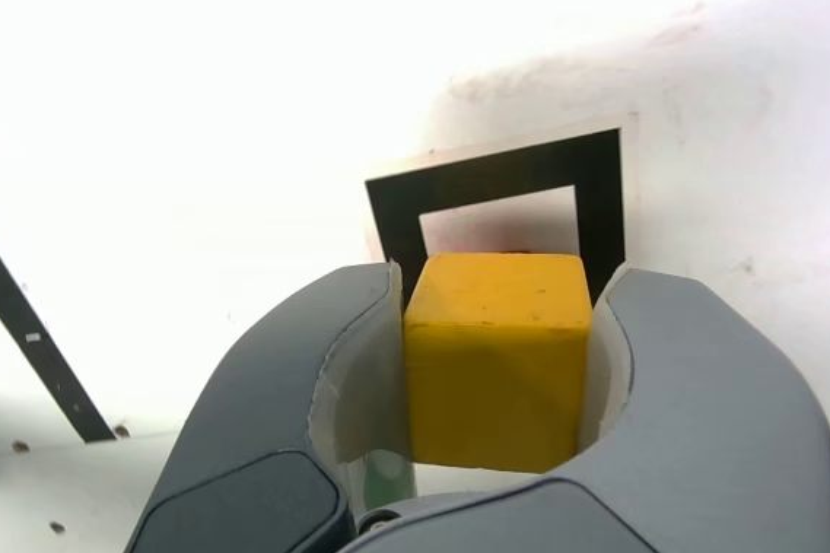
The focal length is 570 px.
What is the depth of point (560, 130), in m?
0.21
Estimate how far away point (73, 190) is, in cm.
23.5
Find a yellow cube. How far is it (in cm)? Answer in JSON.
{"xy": [498, 321], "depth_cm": 11.8}
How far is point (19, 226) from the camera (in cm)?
24.6
